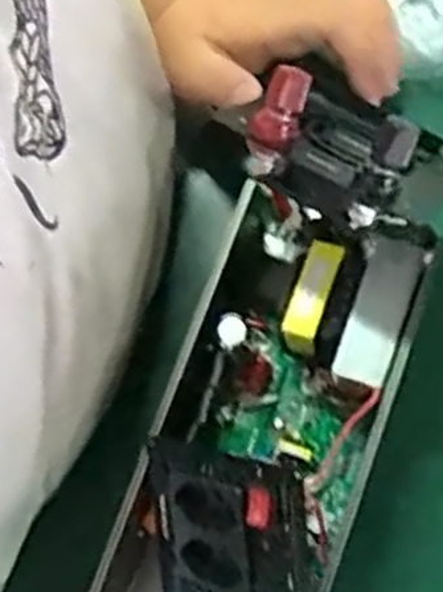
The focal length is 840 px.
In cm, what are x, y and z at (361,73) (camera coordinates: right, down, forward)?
(6.8, -10.8, 41.3)

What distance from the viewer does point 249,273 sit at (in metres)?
0.45

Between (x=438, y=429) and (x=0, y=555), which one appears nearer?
(x=438, y=429)

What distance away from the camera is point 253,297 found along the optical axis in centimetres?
44.1

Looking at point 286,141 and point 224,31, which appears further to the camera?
point 224,31

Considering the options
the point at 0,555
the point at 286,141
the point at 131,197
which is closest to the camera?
the point at 286,141

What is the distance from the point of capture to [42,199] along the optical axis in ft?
1.06

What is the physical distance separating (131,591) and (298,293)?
0.18m

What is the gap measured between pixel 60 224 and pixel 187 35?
0.15m

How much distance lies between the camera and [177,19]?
1.437 feet

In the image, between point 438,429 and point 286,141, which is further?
point 438,429

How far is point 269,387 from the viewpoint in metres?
0.43

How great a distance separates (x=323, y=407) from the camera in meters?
0.42

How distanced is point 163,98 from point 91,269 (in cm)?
12.1

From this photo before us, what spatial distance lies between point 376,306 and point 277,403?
0.262 feet

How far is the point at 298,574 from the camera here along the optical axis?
0.32 meters

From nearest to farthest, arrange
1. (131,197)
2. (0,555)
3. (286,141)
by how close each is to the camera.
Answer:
1. (286,141)
2. (131,197)
3. (0,555)

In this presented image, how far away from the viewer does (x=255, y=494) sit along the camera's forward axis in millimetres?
331

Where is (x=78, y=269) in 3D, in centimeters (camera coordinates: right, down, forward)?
(-6.0, -1.1, 35.7)

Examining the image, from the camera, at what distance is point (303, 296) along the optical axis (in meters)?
0.39

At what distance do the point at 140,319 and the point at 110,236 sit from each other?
8.5cm

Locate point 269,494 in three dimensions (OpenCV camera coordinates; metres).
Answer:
(0.019, 0.078, 0.326)

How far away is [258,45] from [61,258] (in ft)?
0.54
